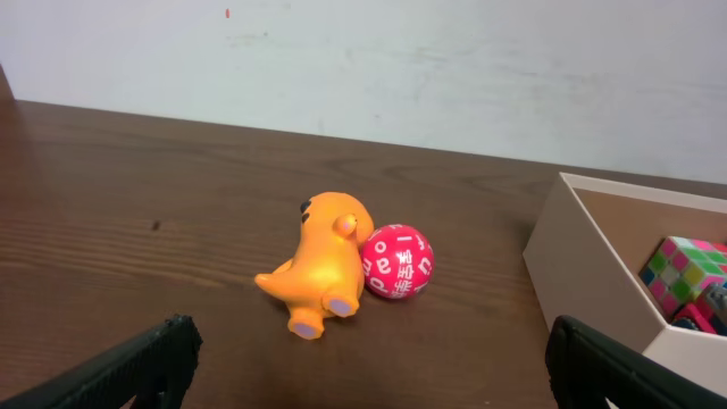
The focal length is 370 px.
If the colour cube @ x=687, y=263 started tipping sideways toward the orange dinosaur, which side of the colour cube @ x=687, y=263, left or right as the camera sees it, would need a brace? Left
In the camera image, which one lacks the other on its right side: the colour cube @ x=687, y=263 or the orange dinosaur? The colour cube
